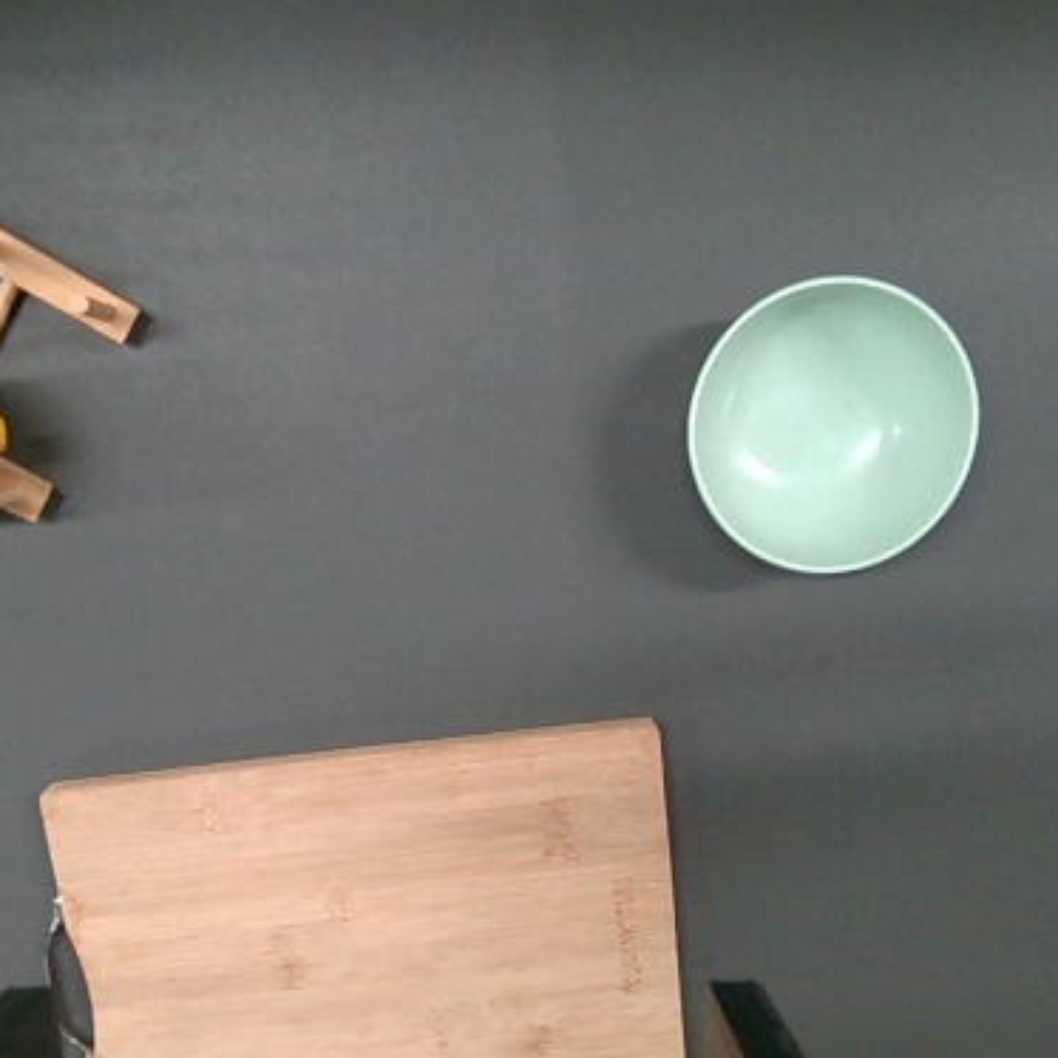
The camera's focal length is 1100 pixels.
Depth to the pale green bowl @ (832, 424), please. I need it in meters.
About 0.546 meters
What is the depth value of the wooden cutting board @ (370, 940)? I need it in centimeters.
About 59.9 centimeters
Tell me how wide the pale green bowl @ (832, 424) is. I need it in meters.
About 0.137 meters
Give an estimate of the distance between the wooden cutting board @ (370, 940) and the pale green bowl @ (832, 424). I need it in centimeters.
About 36.2 centimeters
